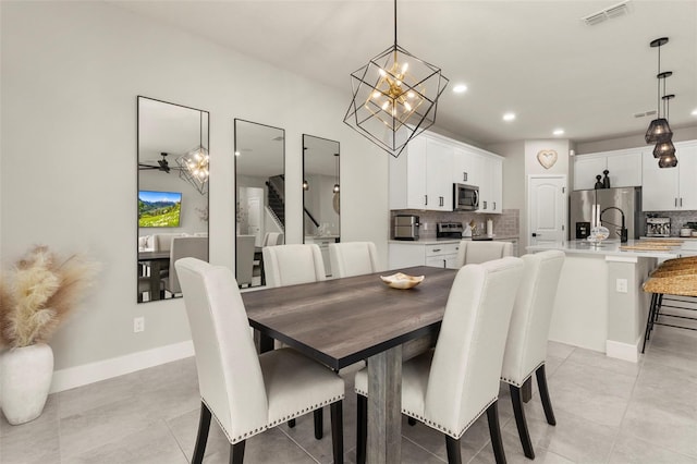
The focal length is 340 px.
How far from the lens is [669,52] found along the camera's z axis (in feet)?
10.1

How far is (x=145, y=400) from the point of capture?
2.15 m

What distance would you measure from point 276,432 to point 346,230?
8.28 ft

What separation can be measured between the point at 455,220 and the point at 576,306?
10.2 feet

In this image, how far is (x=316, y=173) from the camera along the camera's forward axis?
12.2 feet

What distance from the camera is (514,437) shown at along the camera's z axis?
1.76 metres

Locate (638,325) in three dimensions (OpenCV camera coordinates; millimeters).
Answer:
(2404, 771, 2797)

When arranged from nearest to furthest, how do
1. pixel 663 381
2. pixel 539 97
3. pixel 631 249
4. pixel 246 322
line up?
pixel 246 322 < pixel 663 381 < pixel 631 249 < pixel 539 97

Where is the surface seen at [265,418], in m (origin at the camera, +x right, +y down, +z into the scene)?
(-0.31, 0.69, 1.25)

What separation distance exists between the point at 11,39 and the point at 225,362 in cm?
254

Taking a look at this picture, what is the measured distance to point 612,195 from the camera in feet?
18.6

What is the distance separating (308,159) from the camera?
3.66 meters

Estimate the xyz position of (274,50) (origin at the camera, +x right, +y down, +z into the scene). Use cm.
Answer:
(-68, -168, 312)

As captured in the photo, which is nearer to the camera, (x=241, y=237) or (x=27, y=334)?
(x=27, y=334)

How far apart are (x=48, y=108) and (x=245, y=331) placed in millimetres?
2251

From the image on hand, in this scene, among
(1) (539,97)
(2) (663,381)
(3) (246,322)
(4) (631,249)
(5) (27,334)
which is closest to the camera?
(3) (246,322)

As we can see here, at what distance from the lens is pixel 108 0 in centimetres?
242

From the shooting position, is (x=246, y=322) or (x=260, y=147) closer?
(x=246, y=322)

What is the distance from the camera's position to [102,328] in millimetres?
2428

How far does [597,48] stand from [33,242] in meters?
4.68

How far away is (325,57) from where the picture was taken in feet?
10.6

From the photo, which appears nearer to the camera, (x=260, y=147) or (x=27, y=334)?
(x=27, y=334)

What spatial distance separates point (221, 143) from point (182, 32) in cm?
93
